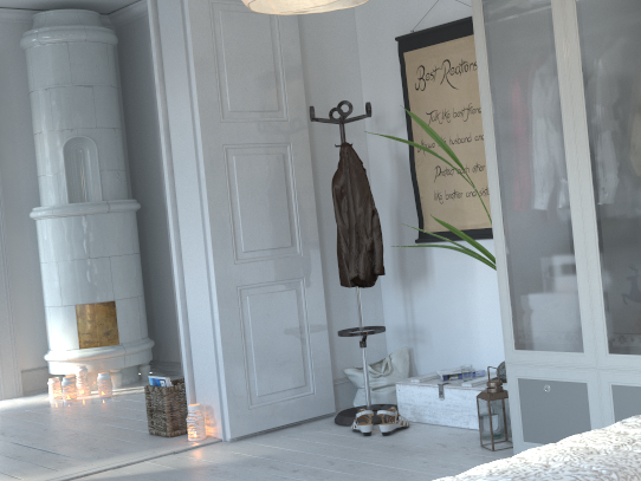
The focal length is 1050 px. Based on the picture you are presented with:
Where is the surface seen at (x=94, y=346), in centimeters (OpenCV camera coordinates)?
(-159, 75, 764)

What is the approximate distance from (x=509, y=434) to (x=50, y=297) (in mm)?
4253

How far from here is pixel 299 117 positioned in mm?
5649

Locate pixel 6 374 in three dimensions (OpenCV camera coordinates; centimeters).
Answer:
(-223, 95, 780)

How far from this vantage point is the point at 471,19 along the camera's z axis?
5242mm

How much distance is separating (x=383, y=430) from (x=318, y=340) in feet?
2.58

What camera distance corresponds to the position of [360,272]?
5369mm

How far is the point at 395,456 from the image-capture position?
459cm

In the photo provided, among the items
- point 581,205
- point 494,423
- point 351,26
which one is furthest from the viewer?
point 351,26

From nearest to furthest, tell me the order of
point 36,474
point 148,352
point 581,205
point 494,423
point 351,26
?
point 581,205, point 494,423, point 36,474, point 351,26, point 148,352

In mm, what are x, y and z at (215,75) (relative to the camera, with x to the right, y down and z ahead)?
(-521, -833, 5344)

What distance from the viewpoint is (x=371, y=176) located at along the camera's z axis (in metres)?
6.03

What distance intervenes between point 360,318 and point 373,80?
54.7 inches

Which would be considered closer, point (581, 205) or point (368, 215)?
point (581, 205)

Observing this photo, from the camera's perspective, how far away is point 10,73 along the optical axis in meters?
7.96

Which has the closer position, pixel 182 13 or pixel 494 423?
pixel 494 423

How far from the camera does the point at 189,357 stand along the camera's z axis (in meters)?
5.60

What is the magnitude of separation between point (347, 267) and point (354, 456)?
43.5 inches

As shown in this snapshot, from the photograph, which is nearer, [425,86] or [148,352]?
[425,86]

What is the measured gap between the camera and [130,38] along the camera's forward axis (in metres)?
8.31

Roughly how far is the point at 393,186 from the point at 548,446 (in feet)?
13.1

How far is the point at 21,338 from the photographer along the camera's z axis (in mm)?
7931

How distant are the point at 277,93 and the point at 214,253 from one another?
93 centimetres
